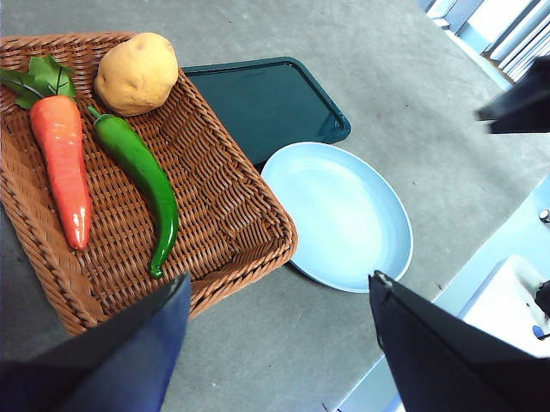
Does the gap between the lens and pixel (360, 299) exceed 200 mm?
Answer:
Yes
Does the gap between the lens and the dark-green pepper at (141, 183) exceed 210 mm?
Answer:
Yes
Does the gap between the lens and the orange-red carrot at (62, 167) exceed 200 mm?
Answer:
Yes
